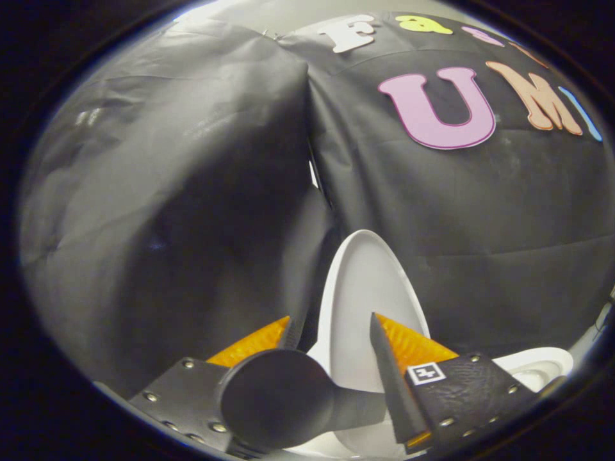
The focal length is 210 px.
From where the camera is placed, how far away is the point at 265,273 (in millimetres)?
396

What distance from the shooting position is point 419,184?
523 mm

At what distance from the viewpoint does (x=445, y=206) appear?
490 mm

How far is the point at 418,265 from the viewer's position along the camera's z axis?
56.0 centimetres

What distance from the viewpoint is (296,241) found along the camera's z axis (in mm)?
464

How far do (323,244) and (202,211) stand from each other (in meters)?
0.288

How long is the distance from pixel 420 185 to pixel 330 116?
36.2 cm

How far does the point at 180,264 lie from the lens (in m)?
0.287

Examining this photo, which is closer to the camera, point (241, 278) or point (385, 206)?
point (241, 278)

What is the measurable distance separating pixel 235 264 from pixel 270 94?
1.619 ft

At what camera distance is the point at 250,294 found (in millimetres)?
363

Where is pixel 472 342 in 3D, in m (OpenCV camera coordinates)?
(0.559, 0.445, 0.454)

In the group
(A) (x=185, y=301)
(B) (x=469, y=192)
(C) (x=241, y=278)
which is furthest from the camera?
(B) (x=469, y=192)

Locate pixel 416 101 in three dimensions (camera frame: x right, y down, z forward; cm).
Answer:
(31.5, -46.2, 45.9)

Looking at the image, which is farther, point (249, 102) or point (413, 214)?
point (413, 214)

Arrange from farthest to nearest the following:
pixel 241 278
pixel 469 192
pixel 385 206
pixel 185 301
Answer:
pixel 385 206 → pixel 469 192 → pixel 241 278 → pixel 185 301

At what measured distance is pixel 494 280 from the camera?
0.417 m

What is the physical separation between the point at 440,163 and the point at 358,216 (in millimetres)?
298

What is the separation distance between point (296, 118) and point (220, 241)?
0.428m

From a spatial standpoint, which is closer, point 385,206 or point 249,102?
point 249,102

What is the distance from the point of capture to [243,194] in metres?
0.389

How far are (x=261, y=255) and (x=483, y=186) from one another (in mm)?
599

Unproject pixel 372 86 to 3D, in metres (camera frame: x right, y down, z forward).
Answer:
(0.199, -0.566, 0.526)
